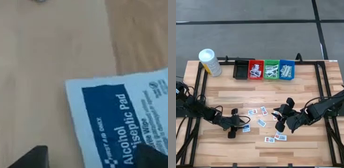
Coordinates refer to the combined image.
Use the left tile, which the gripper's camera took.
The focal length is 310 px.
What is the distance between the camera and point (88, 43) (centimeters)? About 13.1 cm.
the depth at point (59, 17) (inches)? About 5.4 in.
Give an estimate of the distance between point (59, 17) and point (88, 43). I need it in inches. About 0.8 in.
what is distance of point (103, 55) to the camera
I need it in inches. About 5.0 in.
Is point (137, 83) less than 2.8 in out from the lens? No.
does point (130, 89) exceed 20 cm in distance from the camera No.
